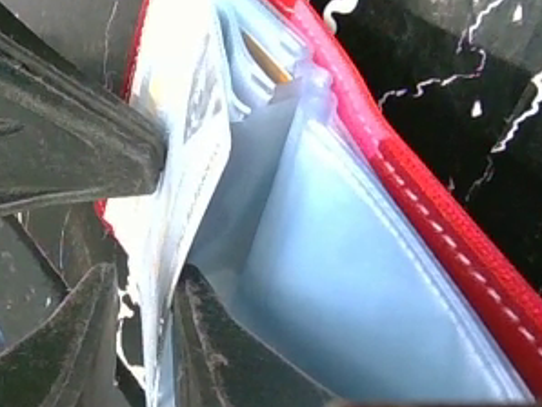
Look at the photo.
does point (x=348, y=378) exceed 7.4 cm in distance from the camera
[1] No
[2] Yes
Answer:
[2] Yes
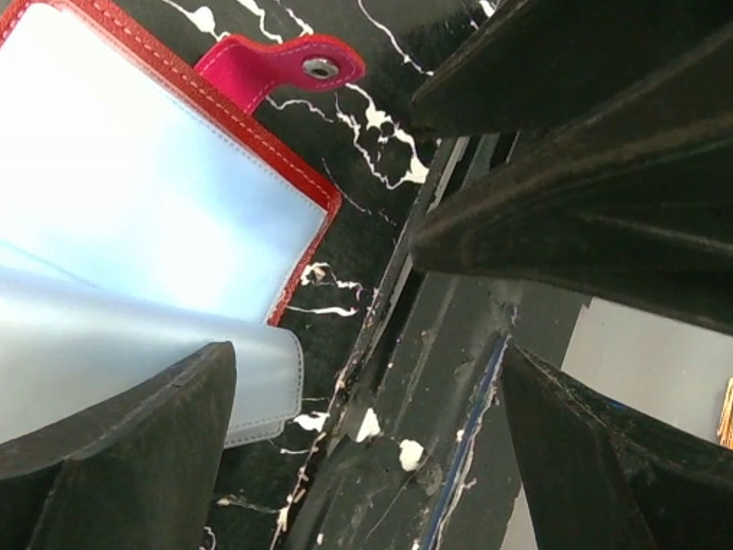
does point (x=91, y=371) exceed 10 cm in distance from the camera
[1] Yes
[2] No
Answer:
[1] Yes
